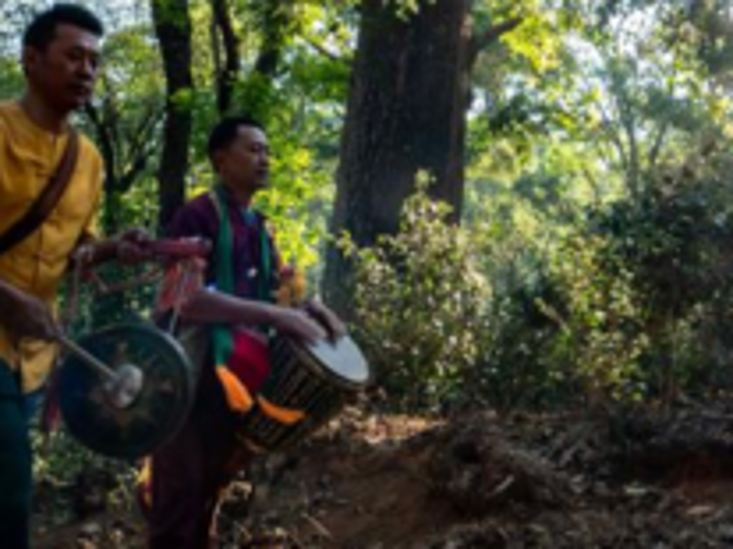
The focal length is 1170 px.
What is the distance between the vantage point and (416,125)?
38.7 feet

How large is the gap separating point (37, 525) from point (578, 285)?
5.00 m

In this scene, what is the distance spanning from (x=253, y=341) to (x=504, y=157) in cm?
1555

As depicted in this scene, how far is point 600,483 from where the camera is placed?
719 centimetres

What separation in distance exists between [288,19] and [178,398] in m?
10.6

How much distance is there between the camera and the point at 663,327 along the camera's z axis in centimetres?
915

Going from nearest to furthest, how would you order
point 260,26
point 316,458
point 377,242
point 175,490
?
1. point 175,490
2. point 316,458
3. point 377,242
4. point 260,26

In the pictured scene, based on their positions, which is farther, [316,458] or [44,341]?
[316,458]

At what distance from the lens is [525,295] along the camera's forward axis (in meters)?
10.0

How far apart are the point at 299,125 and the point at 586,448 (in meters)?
15.3

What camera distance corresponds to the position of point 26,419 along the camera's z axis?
3.90 metres

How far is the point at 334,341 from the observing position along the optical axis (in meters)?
4.80

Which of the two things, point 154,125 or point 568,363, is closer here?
point 568,363

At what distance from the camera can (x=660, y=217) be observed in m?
9.31

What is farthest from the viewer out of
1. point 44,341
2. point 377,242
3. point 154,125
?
point 154,125

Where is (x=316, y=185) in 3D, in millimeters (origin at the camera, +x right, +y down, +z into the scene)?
(-903, -1641, 21453)

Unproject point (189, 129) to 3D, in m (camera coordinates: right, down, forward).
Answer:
(-2.55, -2.10, 16.83)

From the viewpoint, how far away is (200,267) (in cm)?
453

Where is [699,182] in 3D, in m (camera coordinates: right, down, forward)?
(2.70, -0.75, 9.44)

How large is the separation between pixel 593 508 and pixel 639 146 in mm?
36644

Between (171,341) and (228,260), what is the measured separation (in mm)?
684

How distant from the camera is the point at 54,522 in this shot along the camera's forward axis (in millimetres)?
10115

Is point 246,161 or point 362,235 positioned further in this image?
point 362,235
